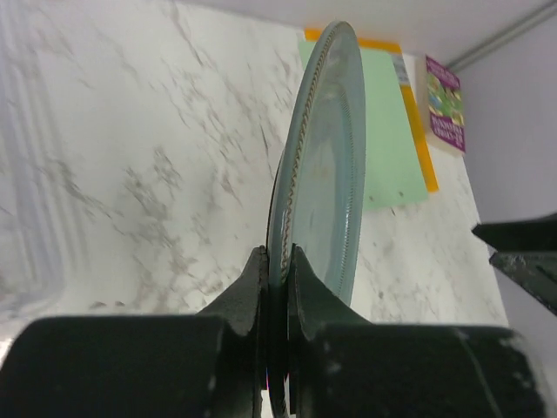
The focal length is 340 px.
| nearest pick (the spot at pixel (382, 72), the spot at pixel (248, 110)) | the spot at pixel (248, 110) |
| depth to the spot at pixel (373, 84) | 64.3 cm |
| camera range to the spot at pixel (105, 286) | 35.9 cm |
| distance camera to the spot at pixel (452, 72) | 82.7 cm |
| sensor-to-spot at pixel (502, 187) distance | 76.4 cm |
